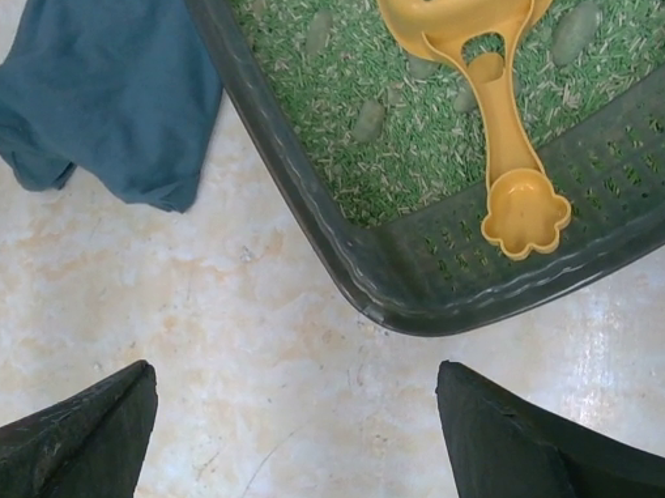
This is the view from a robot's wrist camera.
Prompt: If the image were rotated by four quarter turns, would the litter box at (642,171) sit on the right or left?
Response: right

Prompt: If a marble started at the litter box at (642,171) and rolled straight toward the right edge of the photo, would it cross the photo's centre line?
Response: no

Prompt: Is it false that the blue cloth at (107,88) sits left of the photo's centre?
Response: no

